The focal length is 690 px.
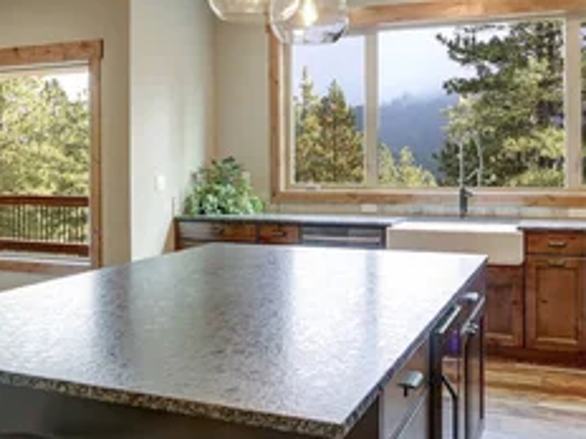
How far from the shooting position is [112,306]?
2057mm

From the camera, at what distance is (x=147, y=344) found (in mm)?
1626

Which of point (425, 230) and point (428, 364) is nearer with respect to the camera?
point (428, 364)

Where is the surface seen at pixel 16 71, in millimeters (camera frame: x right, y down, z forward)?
(-2188, -1177, 5351)

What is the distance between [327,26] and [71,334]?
1616 millimetres

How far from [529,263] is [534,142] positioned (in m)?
1.09

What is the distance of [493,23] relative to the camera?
5.20 m

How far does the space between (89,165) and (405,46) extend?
103 inches

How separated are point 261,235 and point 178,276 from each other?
101 inches

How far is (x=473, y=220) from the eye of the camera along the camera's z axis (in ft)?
16.5

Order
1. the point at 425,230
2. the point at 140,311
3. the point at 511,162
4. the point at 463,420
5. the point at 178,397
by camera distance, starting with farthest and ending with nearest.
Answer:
1. the point at 511,162
2. the point at 425,230
3. the point at 463,420
4. the point at 140,311
5. the point at 178,397

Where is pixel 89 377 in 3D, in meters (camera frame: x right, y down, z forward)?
(-0.40, 0.30, 1.37)

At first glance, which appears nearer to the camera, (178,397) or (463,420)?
(178,397)

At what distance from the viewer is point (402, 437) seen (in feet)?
5.61

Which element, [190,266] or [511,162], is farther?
[511,162]

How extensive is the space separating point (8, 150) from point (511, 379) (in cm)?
426

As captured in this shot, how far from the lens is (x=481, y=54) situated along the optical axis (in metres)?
5.25

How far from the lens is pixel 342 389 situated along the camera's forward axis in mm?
1302

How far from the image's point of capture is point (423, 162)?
17.9ft

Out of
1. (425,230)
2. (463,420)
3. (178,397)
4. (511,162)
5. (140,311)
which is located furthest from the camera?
(511,162)

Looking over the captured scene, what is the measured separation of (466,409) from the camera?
2576 mm

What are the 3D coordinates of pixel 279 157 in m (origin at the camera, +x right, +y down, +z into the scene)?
(-0.12, -0.53, 5.72)

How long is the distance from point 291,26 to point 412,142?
2920mm
